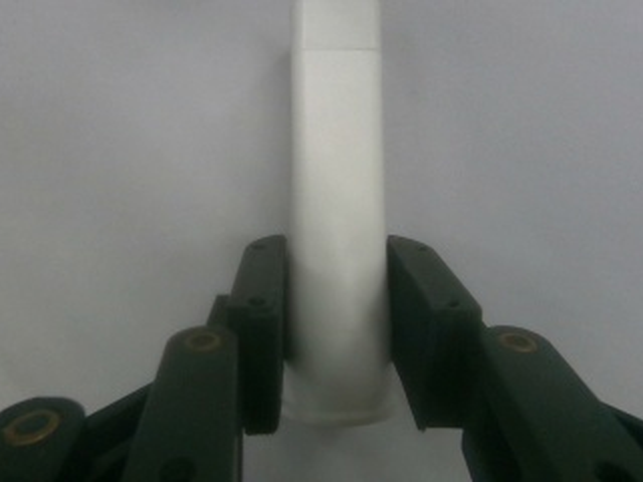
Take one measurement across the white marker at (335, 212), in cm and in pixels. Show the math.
Actual size ≈ 1.6 cm
Edge pixels: (292, 212), (384, 212)
Size in pixels = 384 - 292 = 92 px
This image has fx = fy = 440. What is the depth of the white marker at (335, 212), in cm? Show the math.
Depth = focal length * actual size / size in pixels = 440 * 1.6 / 92 = 7.7 cm
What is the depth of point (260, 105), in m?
0.112
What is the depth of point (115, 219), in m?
0.110
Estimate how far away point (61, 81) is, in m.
0.110
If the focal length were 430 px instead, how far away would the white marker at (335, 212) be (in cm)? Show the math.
Depth = focal length * actual size / size in pixels = 430 * 1.6 / 92 = 7.5 cm
